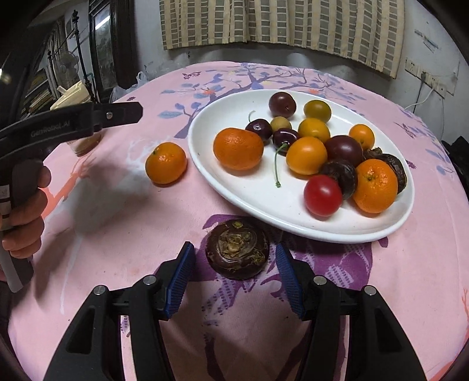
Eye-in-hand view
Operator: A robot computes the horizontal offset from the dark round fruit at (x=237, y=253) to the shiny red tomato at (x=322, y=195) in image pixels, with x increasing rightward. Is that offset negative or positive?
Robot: Positive.
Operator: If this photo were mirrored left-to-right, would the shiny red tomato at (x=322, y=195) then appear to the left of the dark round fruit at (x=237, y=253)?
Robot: Yes.
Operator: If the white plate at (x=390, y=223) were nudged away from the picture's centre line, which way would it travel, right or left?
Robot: Right.
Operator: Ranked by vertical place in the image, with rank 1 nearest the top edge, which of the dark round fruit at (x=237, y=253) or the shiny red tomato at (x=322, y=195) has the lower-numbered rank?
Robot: The shiny red tomato.
